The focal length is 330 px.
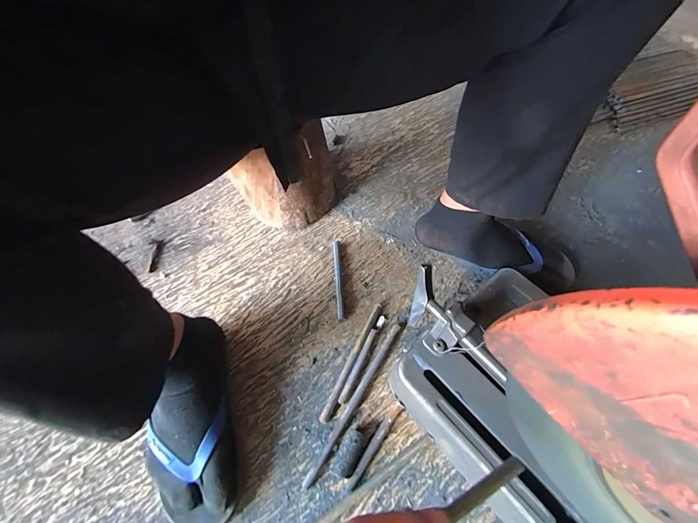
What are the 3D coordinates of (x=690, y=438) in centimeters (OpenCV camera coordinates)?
(15.5, 8.1, 14.8)

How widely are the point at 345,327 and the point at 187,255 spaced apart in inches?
12.84

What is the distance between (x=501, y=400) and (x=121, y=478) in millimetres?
495

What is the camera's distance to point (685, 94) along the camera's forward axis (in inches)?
29.59

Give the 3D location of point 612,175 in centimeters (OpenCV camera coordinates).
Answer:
(55.6, -18.2, 68.9)

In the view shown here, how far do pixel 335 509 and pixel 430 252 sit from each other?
1.350 feet

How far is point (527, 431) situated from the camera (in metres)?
0.314

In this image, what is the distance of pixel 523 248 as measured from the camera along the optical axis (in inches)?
21.51

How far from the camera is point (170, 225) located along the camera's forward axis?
63.9cm

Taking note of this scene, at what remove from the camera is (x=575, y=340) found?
17.6 centimetres

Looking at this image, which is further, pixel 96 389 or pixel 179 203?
pixel 179 203

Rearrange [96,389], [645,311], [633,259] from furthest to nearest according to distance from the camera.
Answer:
[633,259] > [96,389] > [645,311]

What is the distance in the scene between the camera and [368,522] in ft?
0.607

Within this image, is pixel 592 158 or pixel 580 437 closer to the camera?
pixel 580 437

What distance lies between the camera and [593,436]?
197 millimetres

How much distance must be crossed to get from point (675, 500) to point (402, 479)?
1.030 ft

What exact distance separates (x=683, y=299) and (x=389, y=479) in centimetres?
40.3

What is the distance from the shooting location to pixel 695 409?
140 mm

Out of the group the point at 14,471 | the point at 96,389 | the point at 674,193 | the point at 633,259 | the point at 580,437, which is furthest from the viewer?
the point at 633,259

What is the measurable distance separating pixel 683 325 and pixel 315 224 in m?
0.549

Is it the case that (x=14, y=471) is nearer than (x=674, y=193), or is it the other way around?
(x=674, y=193)

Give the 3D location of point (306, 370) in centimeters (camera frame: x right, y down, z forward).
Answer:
(-6.4, 16.5, 49.2)

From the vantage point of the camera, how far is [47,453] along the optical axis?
1.417 feet
